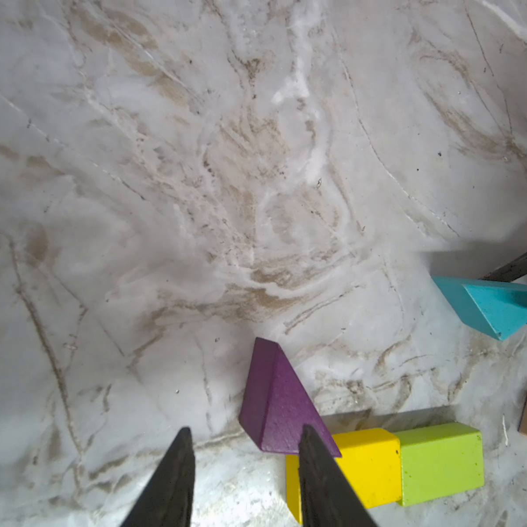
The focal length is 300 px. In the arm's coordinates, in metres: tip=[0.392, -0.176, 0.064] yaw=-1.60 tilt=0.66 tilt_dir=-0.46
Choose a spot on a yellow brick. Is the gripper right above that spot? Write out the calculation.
Yellow brick: at (370, 466)
Spot straight below the gripper: (213, 396)
Error right in the image ~ 0.078 m
Error up in the image ~ -0.035 m
Image right, in the arm's axes = (cos(yaw), sin(yaw)) = (cos(-1.60), sin(-1.60)) = (-0.029, -1.000)
Image up, in the arm's axes = (-sin(yaw), cos(yaw)) = (1.000, -0.029)
Move = error right * image right + error up * image up = 0.078 * (-0.029, -1.000) + (-0.035) * (1.000, -0.029) = (-0.037, -0.077) m
Goal = tip + move = (0.392, -0.176) + (-0.037, -0.077) = (0.355, -0.253) m
Length of the move = sqrt((-0.037)**2 + (-0.077)**2) = 0.085 m
Lined up (within 0.02 m)? 0.085 >= 0.02, so no
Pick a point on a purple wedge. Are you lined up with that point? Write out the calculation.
Purple wedge: at (278, 400)
Spot straight below the gripper: (213, 396)
Error right in the image ~ 0.021 m
Error up in the image ~ 0.004 m
Image right, in the arm's axes = (cos(yaw), sin(yaw)) = (cos(-1.60), sin(-1.60)) = (-0.029, -1.000)
Image up, in the arm's axes = (-sin(yaw), cos(yaw)) = (1.000, -0.029)
Move = error right * image right + error up * image up = 0.021 * (-0.029, -1.000) + 0.004 * (1.000, -0.029) = (0.003, -0.021) m
Goal = tip + move = (0.392, -0.176) + (0.003, -0.021) = (0.395, -0.197) m
Length of the move = sqrt(0.003**2 + (-0.021)**2) = 0.021 m
Lined up (within 0.02 m)? 0.021 >= 0.02, so no
